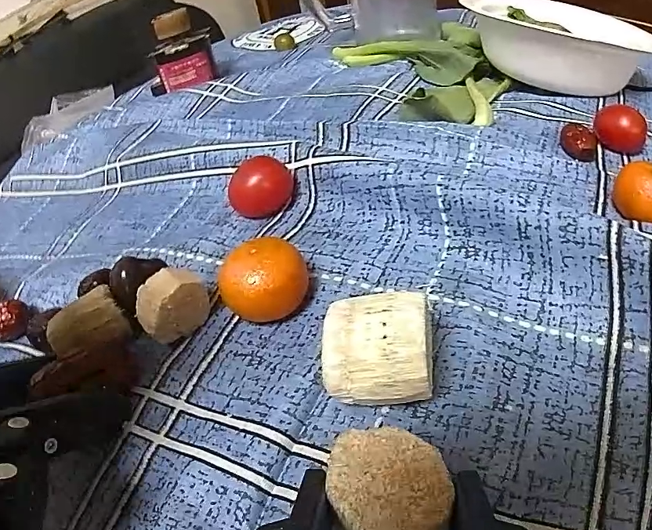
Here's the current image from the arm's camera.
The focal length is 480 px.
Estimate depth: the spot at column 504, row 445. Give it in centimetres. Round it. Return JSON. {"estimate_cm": 12}
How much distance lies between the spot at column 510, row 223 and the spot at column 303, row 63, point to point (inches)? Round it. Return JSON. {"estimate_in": 13}
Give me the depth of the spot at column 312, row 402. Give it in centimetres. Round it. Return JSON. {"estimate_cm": 15}
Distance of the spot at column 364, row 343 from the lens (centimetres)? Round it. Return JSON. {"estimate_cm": 13}
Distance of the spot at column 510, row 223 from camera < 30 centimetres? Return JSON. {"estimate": true}
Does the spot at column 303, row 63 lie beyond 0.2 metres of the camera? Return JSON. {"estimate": true}
